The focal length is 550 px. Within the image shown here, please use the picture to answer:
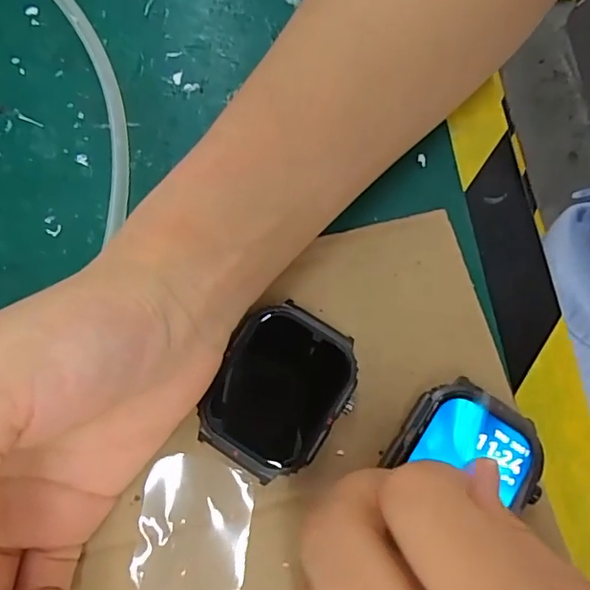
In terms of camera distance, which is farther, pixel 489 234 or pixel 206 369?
pixel 489 234

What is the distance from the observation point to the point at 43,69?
21.9cm

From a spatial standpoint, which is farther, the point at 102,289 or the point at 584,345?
the point at 584,345

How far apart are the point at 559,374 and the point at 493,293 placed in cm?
3.5

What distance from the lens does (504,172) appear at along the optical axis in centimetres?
21.8

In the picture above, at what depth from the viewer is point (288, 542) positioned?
17.9 centimetres

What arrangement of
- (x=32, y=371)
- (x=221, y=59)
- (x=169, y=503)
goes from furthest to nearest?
1. (x=221, y=59)
2. (x=169, y=503)
3. (x=32, y=371)

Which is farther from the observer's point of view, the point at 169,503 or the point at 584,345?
the point at 584,345

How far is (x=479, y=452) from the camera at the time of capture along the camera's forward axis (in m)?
0.177

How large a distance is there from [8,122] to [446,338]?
0.190 meters

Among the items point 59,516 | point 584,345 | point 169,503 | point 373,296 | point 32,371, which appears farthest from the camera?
point 584,345

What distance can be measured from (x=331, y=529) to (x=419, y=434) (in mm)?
64

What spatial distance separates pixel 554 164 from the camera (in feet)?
3.525

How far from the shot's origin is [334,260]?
0.202 m

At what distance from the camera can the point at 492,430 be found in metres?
0.180

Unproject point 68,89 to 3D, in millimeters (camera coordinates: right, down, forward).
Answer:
(-93, -85, 217)

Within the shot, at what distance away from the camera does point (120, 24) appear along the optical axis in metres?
0.225

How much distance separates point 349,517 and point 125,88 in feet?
0.596

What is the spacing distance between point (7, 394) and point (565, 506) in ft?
0.566

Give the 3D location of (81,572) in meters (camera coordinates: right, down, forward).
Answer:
(-0.069, 0.090, 0.174)

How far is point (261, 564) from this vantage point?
177mm

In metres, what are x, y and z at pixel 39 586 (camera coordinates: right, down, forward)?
(-0.074, 0.084, 0.154)

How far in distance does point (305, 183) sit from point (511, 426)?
101 millimetres
